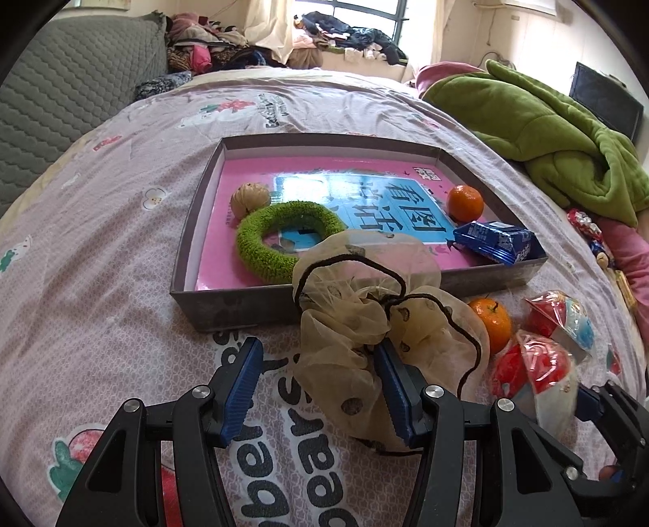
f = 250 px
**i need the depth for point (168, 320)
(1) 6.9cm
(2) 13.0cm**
2

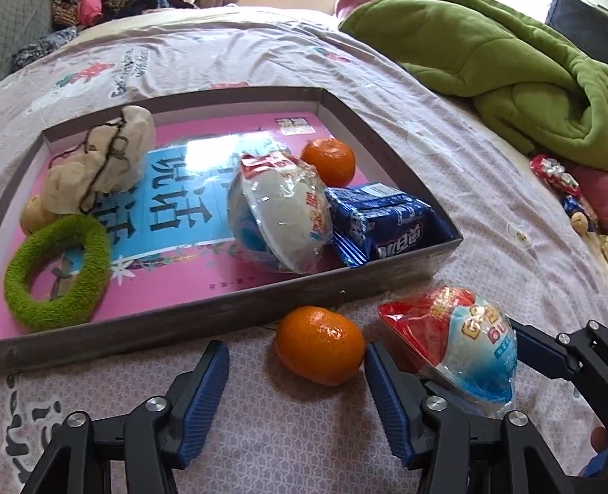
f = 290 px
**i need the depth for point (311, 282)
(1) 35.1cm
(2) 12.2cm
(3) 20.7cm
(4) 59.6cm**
2

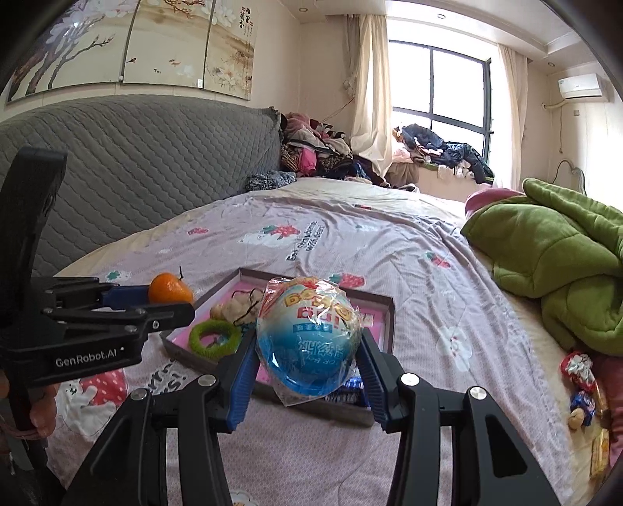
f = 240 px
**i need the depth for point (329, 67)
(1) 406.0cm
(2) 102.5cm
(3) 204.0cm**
3

